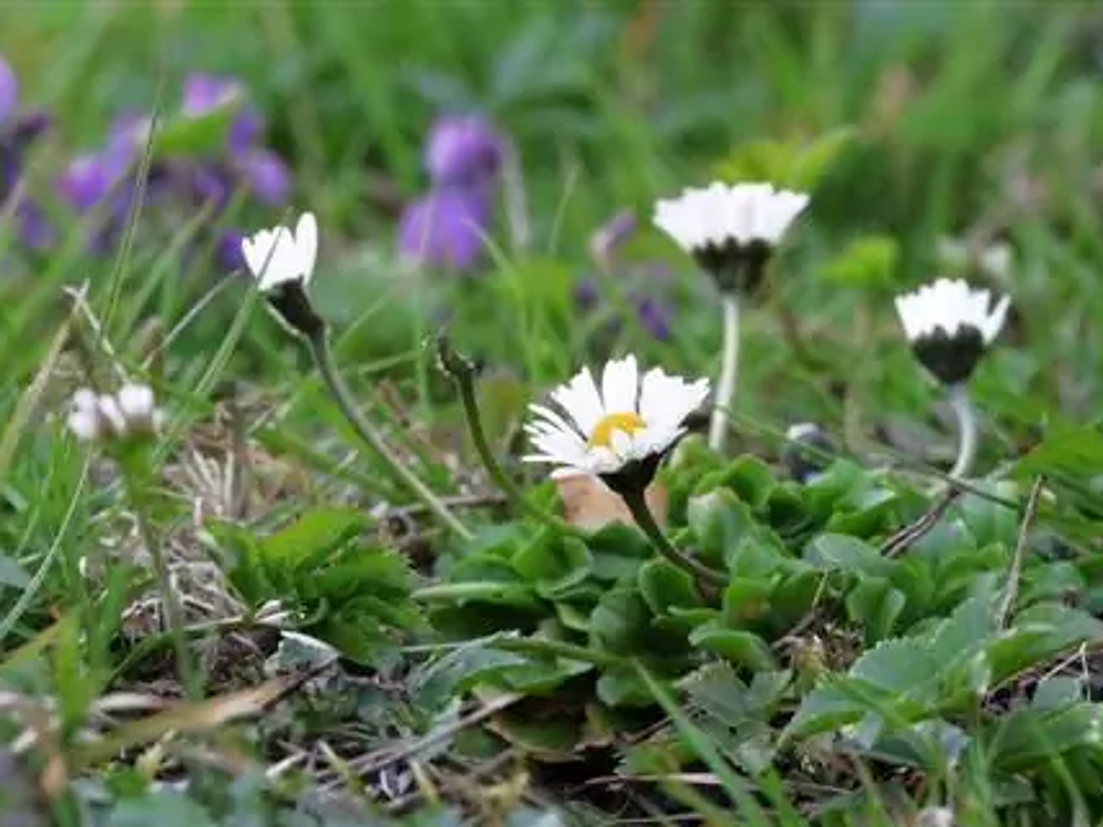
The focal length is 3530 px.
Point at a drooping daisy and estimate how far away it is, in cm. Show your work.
Location: (614, 423)
Endpoints: (527, 457), (707, 395)
Span in pixels = sqrt((707 - 527)**2 + (457 - 395)**2) = 190 px
Actual span ~ 2.4 cm
Distance = focal length * actual span / span in pixels = 3530 * 2.4 / 190 = 44.6 cm
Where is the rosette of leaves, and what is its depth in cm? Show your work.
Location: (650, 601)
Endpoints: (434, 673), (923, 503)
Span in pixels = sqrt((923 - 434)**2 + (673 - 503)**2) = 518 px
Actual span ~ 6.6 cm
Distance = focal length * actual span / span in pixels = 3530 * 6.6 / 518 = 45.0 cm
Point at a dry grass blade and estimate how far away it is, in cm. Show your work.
Location: (194, 717)
Endpoints: (76, 756), (328, 665)
Span in pixels = sqrt((328 - 76)**2 + (756 - 665)**2) = 268 px
Actual span ~ 3.0 cm
Distance = focal length * actual span / span in pixels = 3530 * 3.0 / 268 = 39.5 cm
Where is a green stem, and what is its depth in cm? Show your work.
Location: (163, 583)
Endpoints: (124, 457), (197, 699)
Span in pixels = sqrt((197 - 124)**2 + (699 - 457)**2) = 253 px
Actual span ~ 2.9 cm
Distance = focal length * actual span / span in pixels = 3530 * 2.9 / 253 = 40.5 cm
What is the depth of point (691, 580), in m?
0.45
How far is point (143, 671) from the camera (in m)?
0.44
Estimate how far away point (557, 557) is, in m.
0.46
